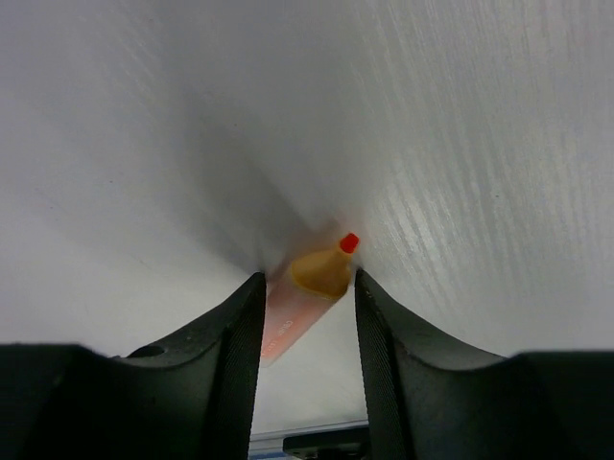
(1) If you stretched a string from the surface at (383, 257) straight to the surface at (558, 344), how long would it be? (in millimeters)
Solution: From the surface at (383, 257) to the surface at (558, 344) it is 120 millimeters.
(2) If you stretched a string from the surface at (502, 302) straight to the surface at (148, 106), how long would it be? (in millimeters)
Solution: From the surface at (502, 302) to the surface at (148, 106) it is 153 millimeters.
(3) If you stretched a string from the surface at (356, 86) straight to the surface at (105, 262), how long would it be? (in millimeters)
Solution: From the surface at (356, 86) to the surface at (105, 262) it is 118 millimeters.
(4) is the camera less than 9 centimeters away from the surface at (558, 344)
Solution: No
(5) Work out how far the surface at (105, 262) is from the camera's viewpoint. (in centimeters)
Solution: The distance between the lens and the surface at (105, 262) is 14.7 centimeters.
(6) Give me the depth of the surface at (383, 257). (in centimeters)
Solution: Relative to the camera, the surface at (383, 257) sits at a depth of 13.9 centimeters.
